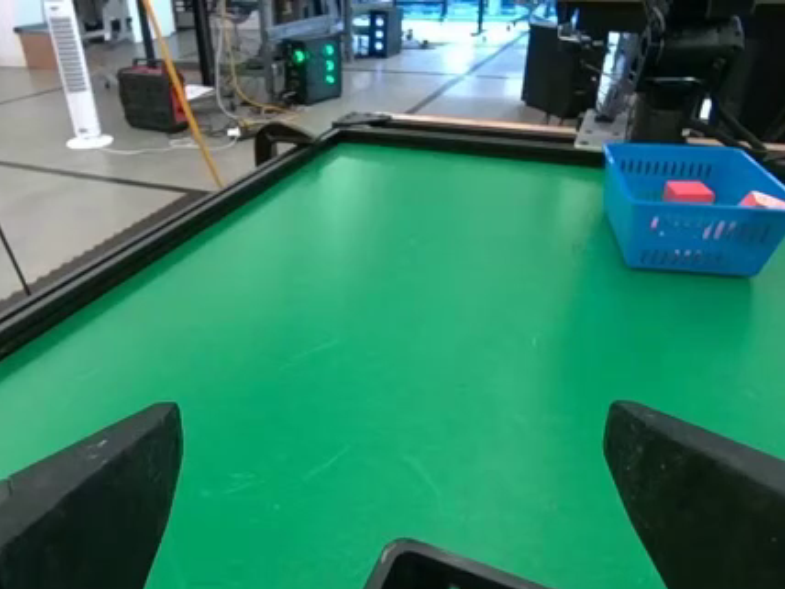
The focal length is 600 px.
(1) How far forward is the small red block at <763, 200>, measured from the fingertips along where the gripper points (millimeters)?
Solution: 325 millimeters.
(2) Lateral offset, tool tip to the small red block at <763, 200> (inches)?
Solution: Right by 11.2 inches.
